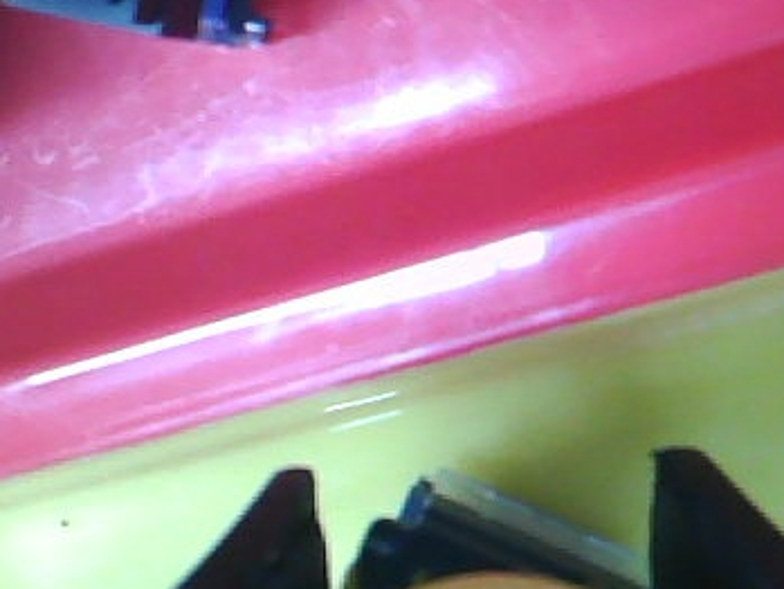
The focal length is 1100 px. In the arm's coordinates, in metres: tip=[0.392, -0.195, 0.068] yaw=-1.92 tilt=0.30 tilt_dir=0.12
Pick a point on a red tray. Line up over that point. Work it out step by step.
Red tray: at (652, 14)
Going straight down, the gripper lands at: (506, 549)
Error right in the picture ≈ 0.015 m
Error up in the picture ≈ 0.060 m
Picture right, in the arm's axes = (cos(yaw), sin(yaw)) = (cos(-1.92), sin(-1.92)) = (-0.342, -0.940)
Picture up, in the arm's axes = (-sin(yaw), cos(yaw)) = (0.940, -0.342)
Move = error right * picture right + error up * picture up = 0.015 * (-0.342, -0.940) + 0.060 * (0.940, -0.342) = (0.051, -0.035) m
New position = tip + move = (0.392, -0.195) + (0.051, -0.035) = (0.443, -0.230) m
Distance to move = sqrt(0.051^2 + (-0.035)^2) = 0.062 m
Lined up before moving (within 0.02 m)? 0.062 >= 0.02, so no
